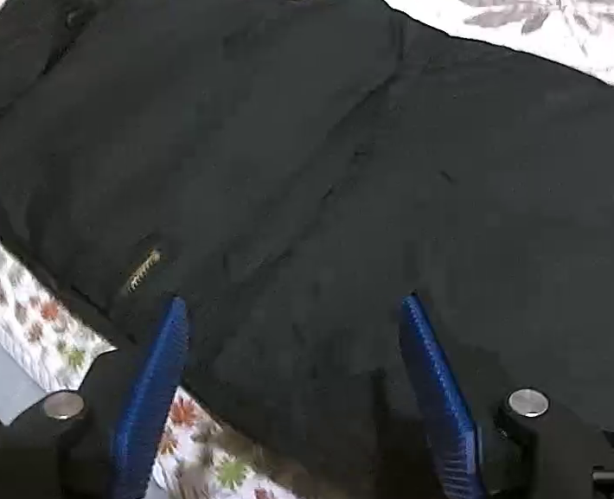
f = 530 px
Tell me: point column 44, row 376 or point column 191, row 463, which is nearer the camera? Answer: Point column 191, row 463.
is point column 16, row 118 nearer to camera compared to point column 503, row 413 Answer: No.
Estimate how far from the lens point column 242, row 380 is. (in centimeters) Answer: 20.1 centimeters.
